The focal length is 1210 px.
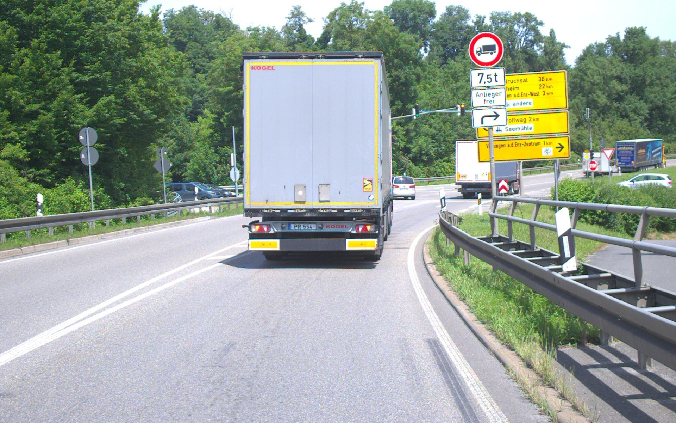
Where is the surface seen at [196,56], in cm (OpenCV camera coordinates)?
(-586, -629, 5081)

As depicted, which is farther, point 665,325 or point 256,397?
point 256,397

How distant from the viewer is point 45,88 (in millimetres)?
40888

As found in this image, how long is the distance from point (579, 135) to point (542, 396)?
103ft

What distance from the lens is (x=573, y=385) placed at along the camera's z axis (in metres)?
8.70

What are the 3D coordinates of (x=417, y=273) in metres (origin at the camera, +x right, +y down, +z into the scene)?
(1.43, 1.15, 21.13)

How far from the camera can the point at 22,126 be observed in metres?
39.7

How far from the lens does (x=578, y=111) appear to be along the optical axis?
39046 mm

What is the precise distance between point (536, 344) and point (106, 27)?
115ft

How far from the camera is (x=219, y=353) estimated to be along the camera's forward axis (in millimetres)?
11054

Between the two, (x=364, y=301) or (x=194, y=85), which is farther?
(x=194, y=85)

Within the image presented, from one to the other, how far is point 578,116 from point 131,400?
32.1 meters

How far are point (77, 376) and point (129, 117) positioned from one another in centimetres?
3543

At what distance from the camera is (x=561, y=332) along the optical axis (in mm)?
10811

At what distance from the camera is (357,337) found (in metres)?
12.3

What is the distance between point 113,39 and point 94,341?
1296 inches

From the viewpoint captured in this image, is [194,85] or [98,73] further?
[194,85]

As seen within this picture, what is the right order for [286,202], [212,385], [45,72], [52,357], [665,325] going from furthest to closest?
1. [45,72]
2. [286,202]
3. [52,357]
4. [212,385]
5. [665,325]

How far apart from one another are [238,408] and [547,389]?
7.26ft

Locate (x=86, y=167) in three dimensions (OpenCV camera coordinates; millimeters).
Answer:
(-8929, -1394, 43245)

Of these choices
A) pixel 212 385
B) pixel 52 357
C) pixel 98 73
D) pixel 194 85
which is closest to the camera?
pixel 212 385

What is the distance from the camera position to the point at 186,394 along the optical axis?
880 centimetres

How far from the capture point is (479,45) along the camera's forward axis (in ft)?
67.7
